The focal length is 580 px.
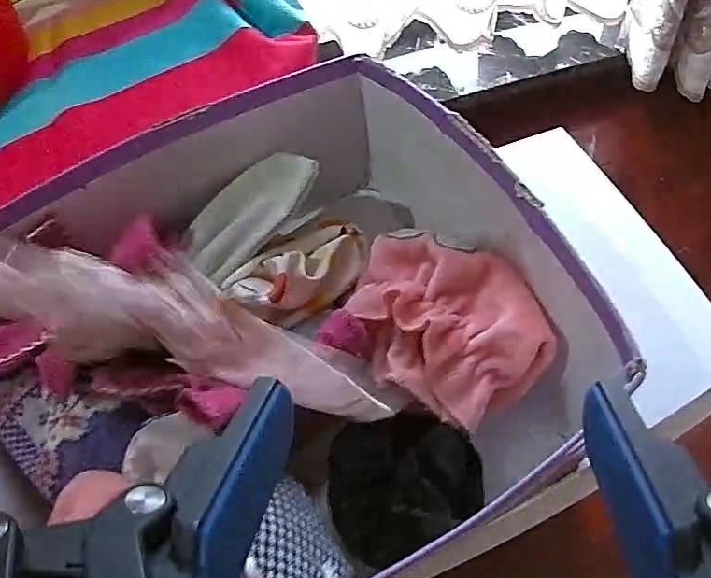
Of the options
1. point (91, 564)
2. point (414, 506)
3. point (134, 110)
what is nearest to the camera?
point (91, 564)

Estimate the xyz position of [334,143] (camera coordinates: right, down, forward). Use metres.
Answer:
(-0.015, -0.092, 0.356)

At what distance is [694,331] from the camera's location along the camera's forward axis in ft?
1.023

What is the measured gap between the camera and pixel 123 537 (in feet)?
0.238

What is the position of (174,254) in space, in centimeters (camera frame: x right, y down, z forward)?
(-9.9, -1.7, 30.1)

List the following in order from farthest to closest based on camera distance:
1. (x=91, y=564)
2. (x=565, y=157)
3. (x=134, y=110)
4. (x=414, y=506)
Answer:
(x=565, y=157)
(x=134, y=110)
(x=414, y=506)
(x=91, y=564)

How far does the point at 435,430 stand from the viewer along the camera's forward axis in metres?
0.254

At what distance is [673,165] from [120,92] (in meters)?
1.066

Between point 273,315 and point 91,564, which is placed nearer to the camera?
point 91,564

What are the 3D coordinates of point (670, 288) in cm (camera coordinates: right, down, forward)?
(20.2, 0.2, 33.2)

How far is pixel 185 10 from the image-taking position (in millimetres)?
385

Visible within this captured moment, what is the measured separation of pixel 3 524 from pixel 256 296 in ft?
0.728

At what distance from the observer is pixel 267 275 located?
0.981 ft

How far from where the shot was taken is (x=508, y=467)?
0.273 metres

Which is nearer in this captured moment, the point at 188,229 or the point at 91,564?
the point at 91,564

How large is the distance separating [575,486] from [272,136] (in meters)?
0.261

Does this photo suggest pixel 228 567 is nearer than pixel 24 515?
Yes

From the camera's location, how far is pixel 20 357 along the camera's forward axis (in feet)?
0.882

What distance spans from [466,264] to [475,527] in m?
0.140

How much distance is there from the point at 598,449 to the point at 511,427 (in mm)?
189

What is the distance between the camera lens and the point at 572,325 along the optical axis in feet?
0.777

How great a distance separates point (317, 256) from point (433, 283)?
0.073 metres

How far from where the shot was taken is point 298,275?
305 mm
